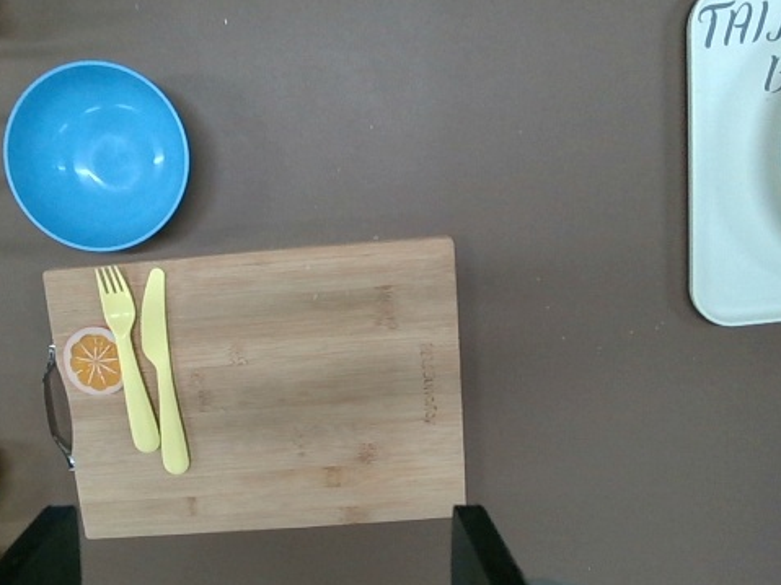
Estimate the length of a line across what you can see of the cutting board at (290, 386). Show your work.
Actual size ≈ 32.2 cm
Edge pixels: (68, 400), (459, 377)
Apparent size = √((459 - 68)² + (400 - 377)²) = 392 px
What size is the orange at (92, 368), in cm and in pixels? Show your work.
Actual size ≈ 5.6 cm
Edge pixels: (84, 327), (97, 393)
Apparent size = √((97 - 84)² + (393 - 327)²) = 67 px
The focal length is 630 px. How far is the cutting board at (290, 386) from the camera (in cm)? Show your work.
Distance = focal length · actual size / apparent size = 630 · 32.2 / 392 = 51.8 cm
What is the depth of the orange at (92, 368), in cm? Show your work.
Distance = focal length · actual size / apparent size = 630 · 5.6 / 67 = 52.7 cm
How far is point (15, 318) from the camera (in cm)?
52.7
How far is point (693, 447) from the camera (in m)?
0.530
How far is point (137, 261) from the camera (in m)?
0.517
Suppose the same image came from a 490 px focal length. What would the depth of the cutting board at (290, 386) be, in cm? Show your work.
Distance = focal length · actual size / apparent size = 490 · 32.2 / 392 = 40.3 cm
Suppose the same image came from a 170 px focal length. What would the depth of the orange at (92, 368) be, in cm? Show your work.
Distance = focal length · actual size / apparent size = 170 · 5.6 / 67 = 14.2 cm
